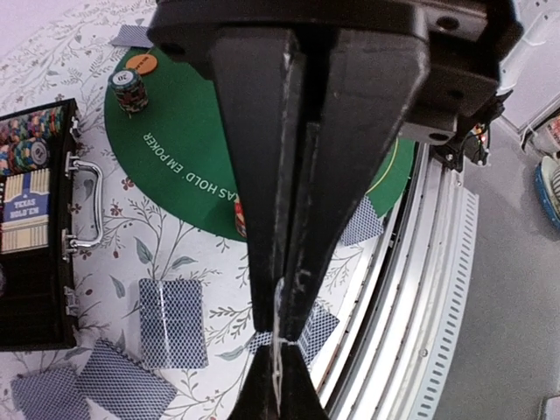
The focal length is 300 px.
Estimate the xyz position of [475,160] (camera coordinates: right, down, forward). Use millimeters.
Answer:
(369, -84, 468)

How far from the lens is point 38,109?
28.0 cm

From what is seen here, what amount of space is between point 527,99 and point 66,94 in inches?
36.49

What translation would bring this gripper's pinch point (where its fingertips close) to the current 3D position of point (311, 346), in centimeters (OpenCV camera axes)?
(3.5, 9.1, 18.5)

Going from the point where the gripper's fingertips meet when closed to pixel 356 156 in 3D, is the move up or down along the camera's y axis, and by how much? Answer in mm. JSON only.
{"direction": "up", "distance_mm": 62}

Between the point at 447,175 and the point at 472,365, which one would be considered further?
the point at 447,175

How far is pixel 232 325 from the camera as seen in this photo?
27.6 centimetres

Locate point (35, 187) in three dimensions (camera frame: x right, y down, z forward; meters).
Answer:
(-0.265, -0.020, 0.252)

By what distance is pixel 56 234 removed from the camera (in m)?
0.237

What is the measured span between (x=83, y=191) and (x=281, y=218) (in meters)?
0.316

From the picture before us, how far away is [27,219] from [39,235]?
0.027m

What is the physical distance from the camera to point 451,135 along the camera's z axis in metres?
0.093

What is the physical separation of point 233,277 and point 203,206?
0.084 meters

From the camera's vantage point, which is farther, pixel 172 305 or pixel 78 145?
pixel 78 145

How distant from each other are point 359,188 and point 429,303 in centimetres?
34.2

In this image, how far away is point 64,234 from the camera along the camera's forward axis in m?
0.242

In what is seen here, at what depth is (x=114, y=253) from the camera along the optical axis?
10.86 inches

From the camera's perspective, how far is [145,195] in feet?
1.017

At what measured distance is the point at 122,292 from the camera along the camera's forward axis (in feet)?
0.861

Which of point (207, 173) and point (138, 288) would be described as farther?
point (207, 173)

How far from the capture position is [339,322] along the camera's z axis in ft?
0.970

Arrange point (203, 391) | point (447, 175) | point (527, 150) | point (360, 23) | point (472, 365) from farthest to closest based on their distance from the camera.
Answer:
point (527, 150) > point (447, 175) > point (472, 365) > point (203, 391) > point (360, 23)

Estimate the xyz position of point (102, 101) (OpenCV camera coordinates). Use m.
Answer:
(-0.243, -0.144, 0.349)

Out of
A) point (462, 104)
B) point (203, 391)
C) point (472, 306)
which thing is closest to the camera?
point (462, 104)

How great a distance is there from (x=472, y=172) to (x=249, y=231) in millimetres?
523

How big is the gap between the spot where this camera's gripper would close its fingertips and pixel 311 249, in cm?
4.9

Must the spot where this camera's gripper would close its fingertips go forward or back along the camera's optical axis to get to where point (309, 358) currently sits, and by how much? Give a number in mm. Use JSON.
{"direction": "forward", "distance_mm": 179}
